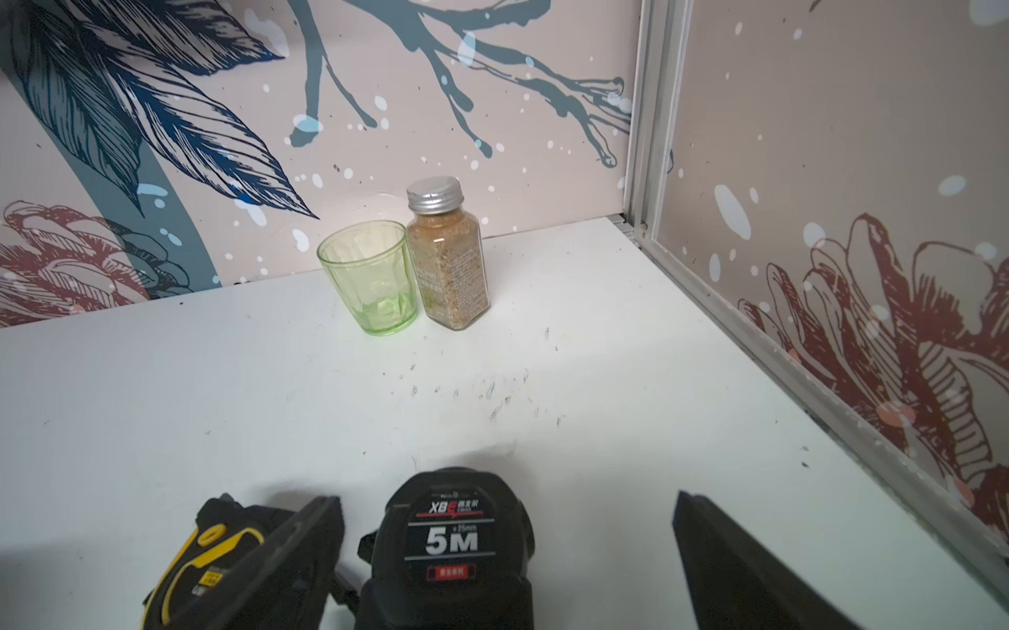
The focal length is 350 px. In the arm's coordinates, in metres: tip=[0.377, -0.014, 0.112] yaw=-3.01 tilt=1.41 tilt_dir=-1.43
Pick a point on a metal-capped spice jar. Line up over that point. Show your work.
Metal-capped spice jar: pixel (443, 230)
Spot straight below the gripper: (519, 612)
Offset right in the picture ≈ -0.051 m
Offset up in the picture ≈ 0.208 m
Picture right, in the arm's axes = (cos(yaw), sin(yaw)) = (cos(-3.01), sin(-3.01)) = (-0.991, -0.131)
Picture up, in the arm's axes = (-sin(yaw), cos(yaw)) = (0.131, -0.991)
Move = offset right × picture right + offset up × picture up = -0.051 × (-0.991, -0.131) + 0.208 × (0.131, -0.991) = (0.078, -0.199) m
New position = tip + move = (0.377, -0.014) + (0.078, -0.199) = (0.455, -0.213) m
Length of the move = √(0.078² + (-0.199)²) = 0.214 m
Lined up already (within 0.02 m)? 0.214 ≥ 0.02, so no
